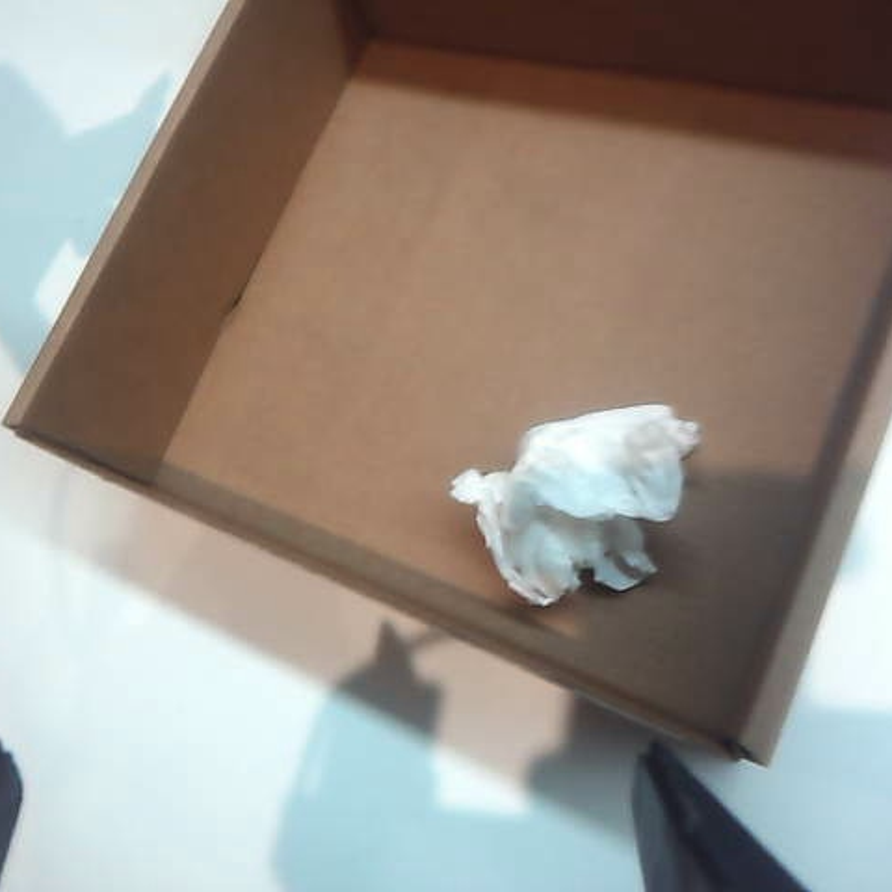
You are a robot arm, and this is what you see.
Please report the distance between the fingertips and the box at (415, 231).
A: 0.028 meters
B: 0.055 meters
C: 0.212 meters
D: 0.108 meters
C
